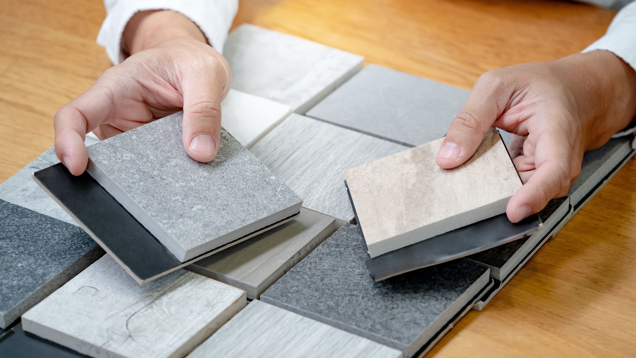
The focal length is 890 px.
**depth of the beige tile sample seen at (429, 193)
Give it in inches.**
approximately 19.7 inches

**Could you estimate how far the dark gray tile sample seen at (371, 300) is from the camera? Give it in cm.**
approximately 48.6 centimeters

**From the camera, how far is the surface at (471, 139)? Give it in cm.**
approximately 51.6 centimeters

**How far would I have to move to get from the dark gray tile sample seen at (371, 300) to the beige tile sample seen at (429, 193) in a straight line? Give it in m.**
approximately 0.068 meters

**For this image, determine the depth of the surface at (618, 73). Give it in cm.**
approximately 63.5 centimeters

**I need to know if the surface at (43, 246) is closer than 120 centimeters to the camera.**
yes

